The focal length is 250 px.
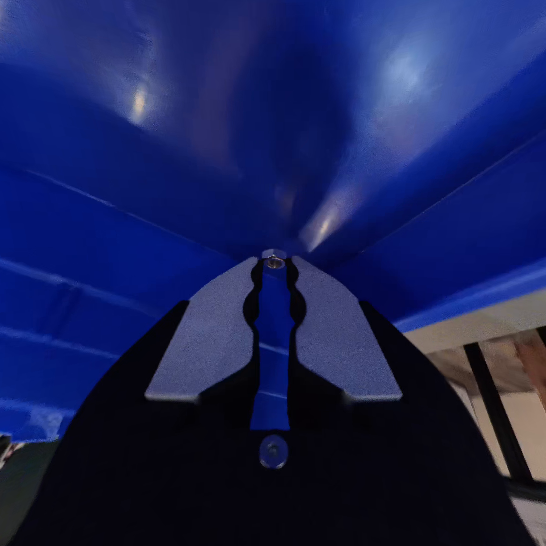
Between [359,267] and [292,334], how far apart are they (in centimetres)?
8.5

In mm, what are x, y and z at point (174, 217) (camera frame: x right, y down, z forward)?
(-57, -31, 146)

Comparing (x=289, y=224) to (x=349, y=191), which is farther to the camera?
(x=289, y=224)

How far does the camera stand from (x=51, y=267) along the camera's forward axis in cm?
11.7

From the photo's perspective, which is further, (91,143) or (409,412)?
(91,143)

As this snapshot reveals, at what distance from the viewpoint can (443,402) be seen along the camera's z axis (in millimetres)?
60

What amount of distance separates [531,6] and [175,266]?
0.543ft

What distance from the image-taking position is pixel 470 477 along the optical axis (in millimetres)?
47

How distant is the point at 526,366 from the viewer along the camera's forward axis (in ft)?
5.306

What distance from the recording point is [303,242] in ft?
0.492

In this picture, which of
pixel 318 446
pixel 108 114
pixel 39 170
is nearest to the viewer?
pixel 318 446

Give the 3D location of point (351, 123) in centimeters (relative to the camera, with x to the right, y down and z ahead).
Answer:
(3.0, -5.7, 9.6)

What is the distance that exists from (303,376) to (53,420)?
616 mm

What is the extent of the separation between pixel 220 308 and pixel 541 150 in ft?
0.420

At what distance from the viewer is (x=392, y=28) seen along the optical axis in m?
0.074

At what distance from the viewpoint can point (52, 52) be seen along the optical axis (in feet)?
0.295

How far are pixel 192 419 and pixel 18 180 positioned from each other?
14.8 centimetres

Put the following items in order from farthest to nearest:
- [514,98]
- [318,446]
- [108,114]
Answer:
[108,114] > [514,98] > [318,446]

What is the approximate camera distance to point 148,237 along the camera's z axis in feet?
0.483

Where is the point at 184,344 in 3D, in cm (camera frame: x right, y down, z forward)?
(-2.7, 2.2, 7.7)

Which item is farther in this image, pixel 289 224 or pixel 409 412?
pixel 289 224

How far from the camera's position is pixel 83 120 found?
0.353ft
